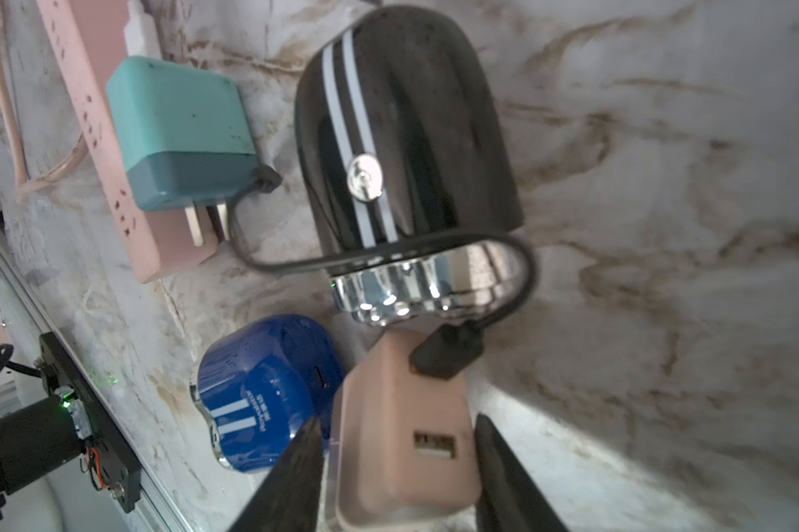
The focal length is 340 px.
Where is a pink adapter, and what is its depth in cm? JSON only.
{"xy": [403, 445], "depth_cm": 7.3}
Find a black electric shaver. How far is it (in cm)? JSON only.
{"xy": [407, 140], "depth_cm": 7.2}
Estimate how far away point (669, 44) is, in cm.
7.1
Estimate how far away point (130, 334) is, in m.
0.260
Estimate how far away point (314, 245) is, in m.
0.138
